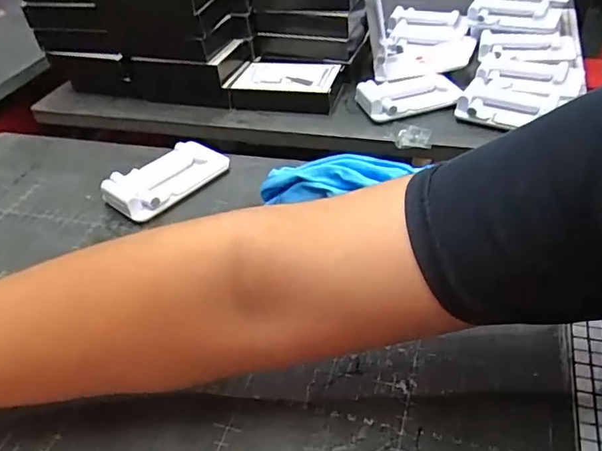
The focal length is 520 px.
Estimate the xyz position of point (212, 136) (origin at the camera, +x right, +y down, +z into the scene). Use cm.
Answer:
(-10.0, -10.0, 59.2)

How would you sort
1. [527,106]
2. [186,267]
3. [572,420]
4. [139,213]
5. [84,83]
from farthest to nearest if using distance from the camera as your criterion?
[84,83]
[527,106]
[139,213]
[572,420]
[186,267]

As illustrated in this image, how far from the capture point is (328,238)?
0.803ft

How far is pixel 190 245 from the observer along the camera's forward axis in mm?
258

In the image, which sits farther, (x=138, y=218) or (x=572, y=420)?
(x=138, y=218)

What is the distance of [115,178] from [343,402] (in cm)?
30.6

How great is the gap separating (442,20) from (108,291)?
61.1 cm

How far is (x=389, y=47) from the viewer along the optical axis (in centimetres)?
64.2

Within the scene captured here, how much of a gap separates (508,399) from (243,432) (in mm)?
158

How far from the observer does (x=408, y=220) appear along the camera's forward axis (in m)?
0.24

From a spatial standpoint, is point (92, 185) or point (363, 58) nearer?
point (92, 185)

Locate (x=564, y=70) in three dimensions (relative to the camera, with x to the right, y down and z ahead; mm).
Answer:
(287, -169, 550)

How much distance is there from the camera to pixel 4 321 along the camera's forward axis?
269mm

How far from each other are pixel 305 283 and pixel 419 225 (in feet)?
0.20

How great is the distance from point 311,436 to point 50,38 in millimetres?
561

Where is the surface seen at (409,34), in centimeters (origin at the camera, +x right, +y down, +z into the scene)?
(14.2, -25.0, 67.2)

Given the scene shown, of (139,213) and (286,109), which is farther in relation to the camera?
(286,109)

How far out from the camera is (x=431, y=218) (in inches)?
9.28

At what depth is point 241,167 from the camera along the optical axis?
1.690 feet

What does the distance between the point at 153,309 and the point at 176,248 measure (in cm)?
3.2

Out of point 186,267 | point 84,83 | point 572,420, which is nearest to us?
point 186,267

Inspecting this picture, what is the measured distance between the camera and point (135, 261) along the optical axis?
0.852 ft

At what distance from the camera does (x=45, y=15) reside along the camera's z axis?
0.61m
